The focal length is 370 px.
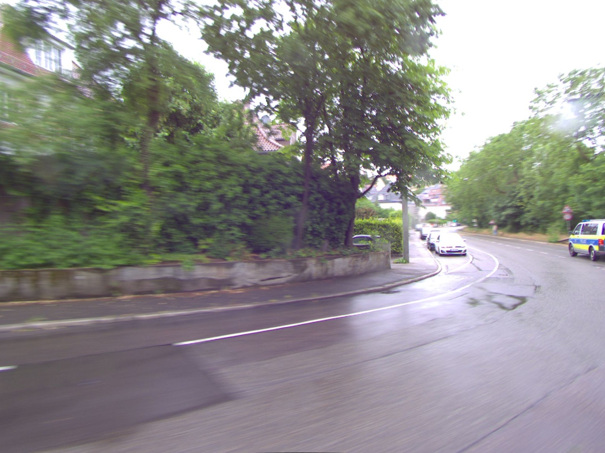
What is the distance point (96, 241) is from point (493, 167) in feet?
173

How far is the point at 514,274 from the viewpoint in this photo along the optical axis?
14140 millimetres

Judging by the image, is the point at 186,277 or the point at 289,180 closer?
the point at 186,277

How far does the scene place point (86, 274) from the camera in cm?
772

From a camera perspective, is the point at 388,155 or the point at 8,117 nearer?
the point at 8,117

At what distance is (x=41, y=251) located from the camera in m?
7.69

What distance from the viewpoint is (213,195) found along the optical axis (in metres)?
9.84

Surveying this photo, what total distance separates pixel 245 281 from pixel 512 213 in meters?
49.5

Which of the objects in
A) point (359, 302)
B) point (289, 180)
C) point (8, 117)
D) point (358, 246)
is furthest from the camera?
point (358, 246)

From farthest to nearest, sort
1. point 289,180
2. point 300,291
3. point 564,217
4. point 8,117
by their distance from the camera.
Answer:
1. point 564,217
2. point 289,180
3. point 300,291
4. point 8,117

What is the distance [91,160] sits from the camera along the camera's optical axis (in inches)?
336

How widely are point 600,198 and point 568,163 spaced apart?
8.23 meters

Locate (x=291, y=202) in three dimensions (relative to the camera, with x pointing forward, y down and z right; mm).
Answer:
(11263, -706, -339)

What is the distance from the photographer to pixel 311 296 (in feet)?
30.2

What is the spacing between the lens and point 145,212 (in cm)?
860

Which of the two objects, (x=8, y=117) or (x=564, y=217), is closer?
(x=8, y=117)

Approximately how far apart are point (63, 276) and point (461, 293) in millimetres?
9510

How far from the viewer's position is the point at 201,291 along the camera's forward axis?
29.4 feet

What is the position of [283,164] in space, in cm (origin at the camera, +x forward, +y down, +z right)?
(1155, -185, -60)

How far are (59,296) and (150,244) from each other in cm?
207

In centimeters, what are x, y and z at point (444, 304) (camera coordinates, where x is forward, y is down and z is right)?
(832, 168, 317)

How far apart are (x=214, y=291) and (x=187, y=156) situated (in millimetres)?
3401

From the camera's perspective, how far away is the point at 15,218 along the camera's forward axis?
26.6 ft
